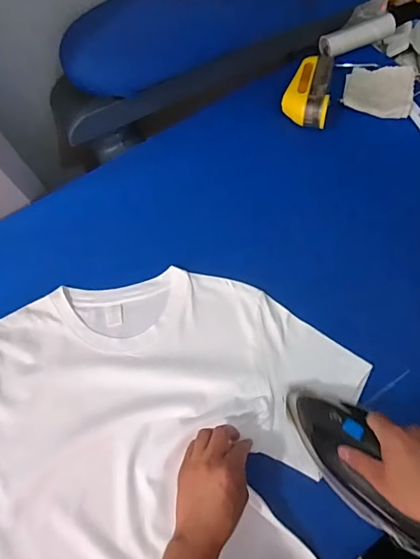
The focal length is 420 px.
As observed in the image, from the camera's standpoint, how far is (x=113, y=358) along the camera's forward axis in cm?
68.5

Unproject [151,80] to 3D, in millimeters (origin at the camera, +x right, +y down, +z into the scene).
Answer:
(-106, -364, 737)

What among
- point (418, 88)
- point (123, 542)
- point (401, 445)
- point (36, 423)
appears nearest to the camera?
point (401, 445)

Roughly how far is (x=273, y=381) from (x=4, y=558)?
42.6cm

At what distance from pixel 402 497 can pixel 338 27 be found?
35.13 inches

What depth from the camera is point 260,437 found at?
61.3cm

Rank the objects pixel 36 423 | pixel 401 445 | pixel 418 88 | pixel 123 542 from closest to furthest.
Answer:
pixel 401 445 → pixel 123 542 → pixel 36 423 → pixel 418 88

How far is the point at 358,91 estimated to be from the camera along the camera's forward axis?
81.1 centimetres

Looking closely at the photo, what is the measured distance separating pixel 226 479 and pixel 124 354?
0.257m

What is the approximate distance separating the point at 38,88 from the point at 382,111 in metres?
0.679

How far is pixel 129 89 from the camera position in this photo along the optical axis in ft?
2.405

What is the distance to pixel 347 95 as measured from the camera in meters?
0.817

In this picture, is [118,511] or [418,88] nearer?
[118,511]

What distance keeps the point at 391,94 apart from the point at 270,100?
247 millimetres

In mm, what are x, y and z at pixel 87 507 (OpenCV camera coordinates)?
(-166, 311, 621)

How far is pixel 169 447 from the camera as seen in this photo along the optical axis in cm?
62.4

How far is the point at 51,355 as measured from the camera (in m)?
0.696

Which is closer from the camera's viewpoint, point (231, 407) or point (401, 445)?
point (401, 445)

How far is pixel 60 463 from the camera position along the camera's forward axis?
2.109 feet

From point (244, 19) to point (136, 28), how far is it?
0.628ft

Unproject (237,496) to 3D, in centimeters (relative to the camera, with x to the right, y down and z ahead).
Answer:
(3.4, 25.6, 52.4)

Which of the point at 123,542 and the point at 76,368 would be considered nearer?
the point at 123,542

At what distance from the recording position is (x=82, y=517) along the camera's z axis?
617 mm
